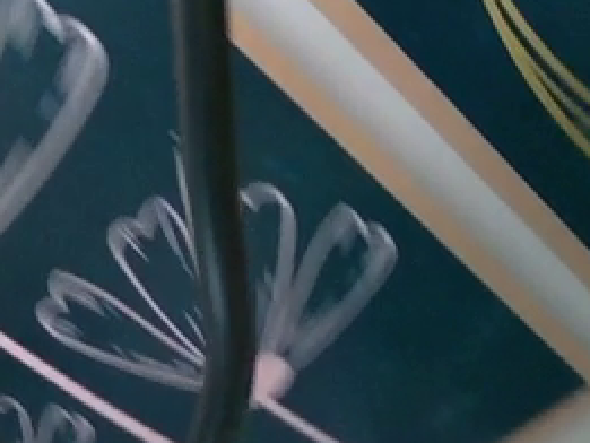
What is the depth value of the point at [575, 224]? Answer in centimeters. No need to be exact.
roughly 43 cm
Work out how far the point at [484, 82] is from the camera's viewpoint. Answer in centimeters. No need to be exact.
roughly 39 cm
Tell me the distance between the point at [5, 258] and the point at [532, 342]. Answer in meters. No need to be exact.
roughly 0.26 m
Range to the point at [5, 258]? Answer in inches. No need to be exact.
roughly 16 in
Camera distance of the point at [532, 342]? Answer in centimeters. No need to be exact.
roughly 46 cm
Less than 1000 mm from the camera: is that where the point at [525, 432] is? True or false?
true
